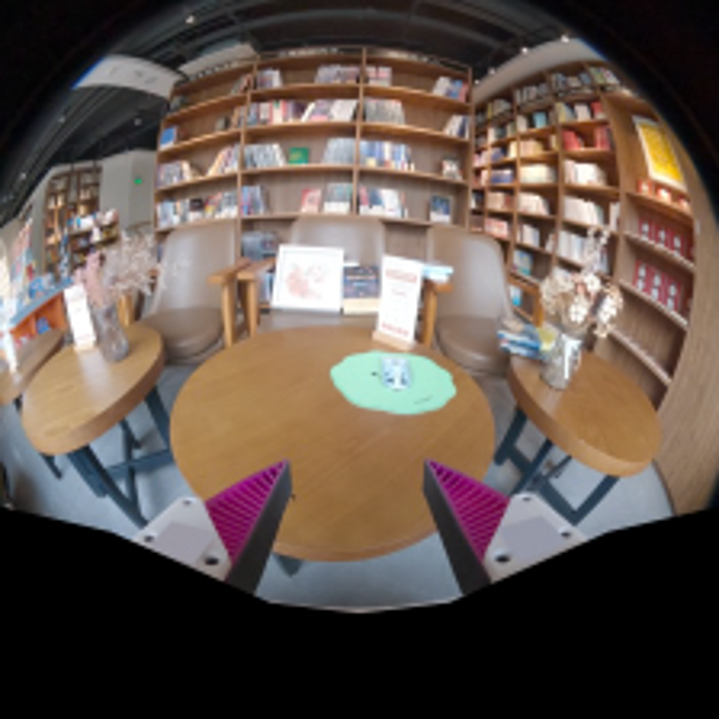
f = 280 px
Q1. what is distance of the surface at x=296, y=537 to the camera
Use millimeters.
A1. 269 millimeters

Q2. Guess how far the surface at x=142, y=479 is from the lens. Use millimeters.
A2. 759 millimeters

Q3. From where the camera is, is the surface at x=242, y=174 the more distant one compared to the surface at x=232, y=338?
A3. yes

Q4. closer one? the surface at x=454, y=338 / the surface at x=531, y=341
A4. the surface at x=531, y=341

